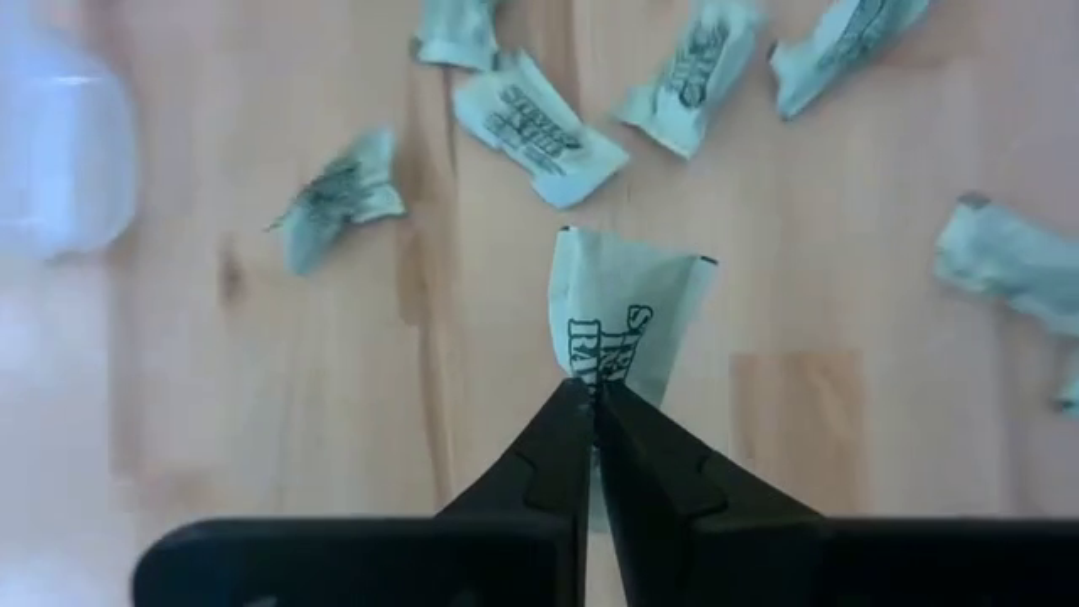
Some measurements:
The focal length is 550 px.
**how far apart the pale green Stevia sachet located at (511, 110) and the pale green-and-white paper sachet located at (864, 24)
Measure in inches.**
4.4

